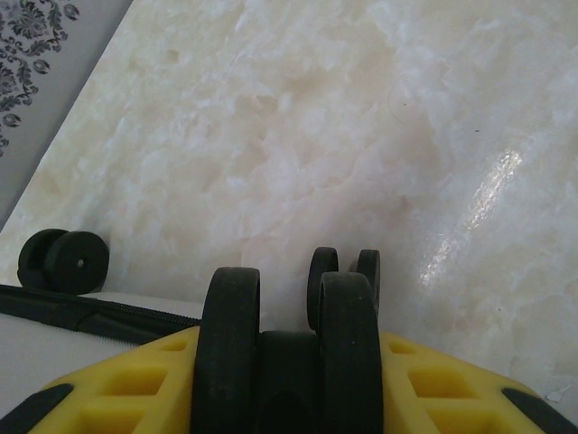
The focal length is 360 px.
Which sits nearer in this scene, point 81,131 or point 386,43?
point 386,43

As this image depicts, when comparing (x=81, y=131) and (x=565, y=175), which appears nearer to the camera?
(x=565, y=175)

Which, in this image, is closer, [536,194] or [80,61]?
[536,194]

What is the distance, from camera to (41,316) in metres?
0.183

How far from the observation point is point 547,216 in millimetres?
234

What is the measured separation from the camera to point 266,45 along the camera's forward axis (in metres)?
0.313

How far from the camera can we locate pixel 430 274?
25.2 cm

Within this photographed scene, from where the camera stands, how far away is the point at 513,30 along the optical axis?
25.3 centimetres

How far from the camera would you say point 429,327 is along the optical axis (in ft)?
0.816

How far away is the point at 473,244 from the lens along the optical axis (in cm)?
24.6

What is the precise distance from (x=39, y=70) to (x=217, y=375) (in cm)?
38.8

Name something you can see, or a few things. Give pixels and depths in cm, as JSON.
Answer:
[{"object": "wheel", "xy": [230, 344], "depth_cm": 7.5}]

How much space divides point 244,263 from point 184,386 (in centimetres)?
23.3

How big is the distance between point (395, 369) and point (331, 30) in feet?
0.965

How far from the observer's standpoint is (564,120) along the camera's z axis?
237 mm

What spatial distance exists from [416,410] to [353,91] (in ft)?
0.872

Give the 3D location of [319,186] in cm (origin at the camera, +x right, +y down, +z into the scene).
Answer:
(2.9, -2.7, 28.4)

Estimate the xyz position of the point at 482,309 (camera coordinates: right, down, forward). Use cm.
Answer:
(13.6, 6.1, 24.0)
